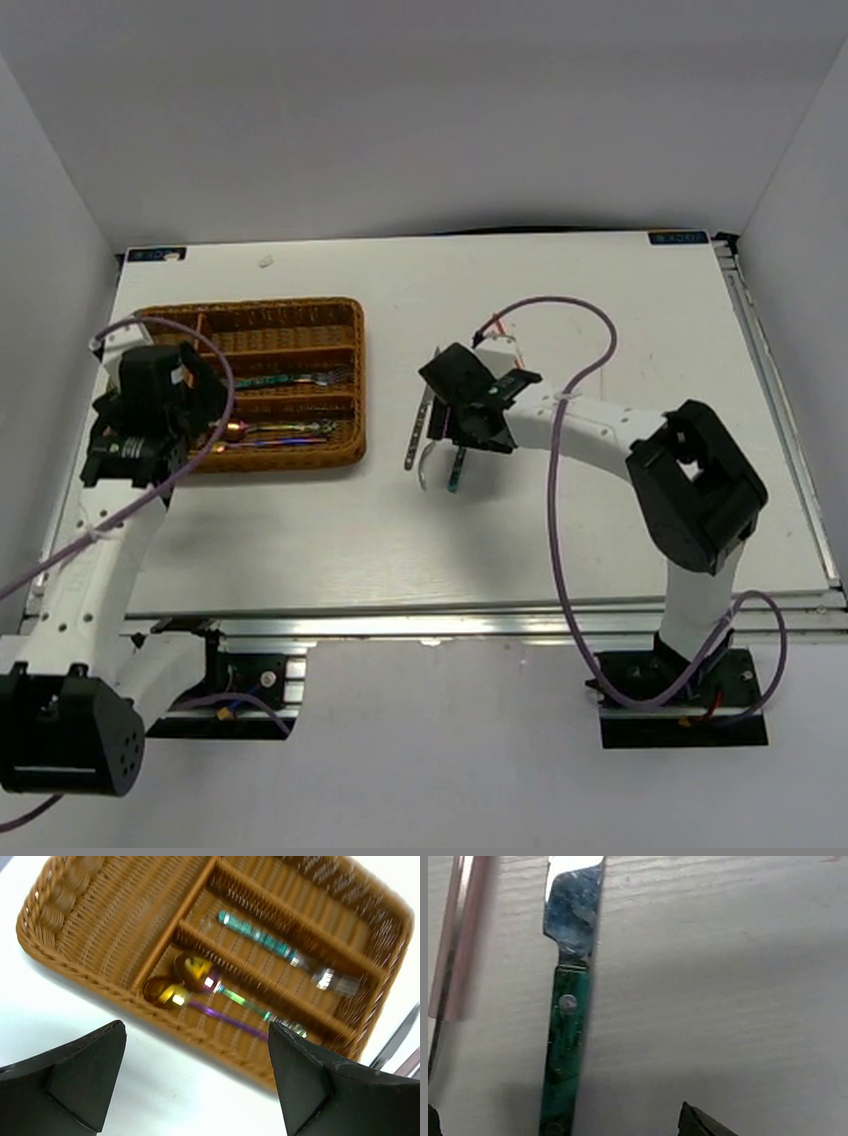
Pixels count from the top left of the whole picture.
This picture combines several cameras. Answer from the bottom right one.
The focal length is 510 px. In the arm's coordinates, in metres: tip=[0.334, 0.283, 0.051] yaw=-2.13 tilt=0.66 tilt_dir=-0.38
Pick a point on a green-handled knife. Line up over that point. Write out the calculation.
Green-handled knife: at (560, 1068)
Where the gripper would land: (574, 1089)
Offset right in the picture ≈ -0.005 m
Offset up in the picture ≈ 0.008 m
Picture right, in the arm's axes = (cos(yaw), sin(yaw)) = (cos(-2.13), sin(-2.13)) = (-0.531, -0.848)
Picture up, in the arm's axes = (-sin(yaw), cos(yaw)) = (0.848, -0.531)
Move = offset right × picture right + offset up × picture up = -0.005 × (-0.531, -0.848) + 0.008 × (0.848, -0.531) = (0.009, 0.000) m
Target = tip + move = (0.334, 0.283) + (0.009, 0.000) = (0.343, 0.283) m
Distance to move = √(0.009² + 0.000²) = 0.009 m
Lined up already (within 0.02 m)? 0.009 < 0.02, so yes
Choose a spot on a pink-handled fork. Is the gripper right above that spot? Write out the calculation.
Pink-handled fork: at (463, 898)
Where the gripper would land: (574, 1089)
Offset right in the picture ≈ -0.038 m
Offset up in the picture ≈ 0.064 m
Picture right, in the arm's axes = (cos(yaw), sin(yaw)) = (cos(-2.13), sin(-2.13)) = (-0.531, -0.848)
Picture up, in the arm's axes = (-sin(yaw), cos(yaw)) = (0.848, -0.531)
Move = offset right × picture right + offset up × picture up = -0.038 × (-0.531, -0.848) + 0.064 × (0.848, -0.531) = (0.074, -0.002) m
Target = tip + move = (0.334, 0.283) + (0.074, -0.002) = (0.408, 0.281) m
Distance to move = √(0.074² + (-0.002)²) = 0.074 m
Lined up (within 0.02 m)? 0.074 ≥ 0.02, so no
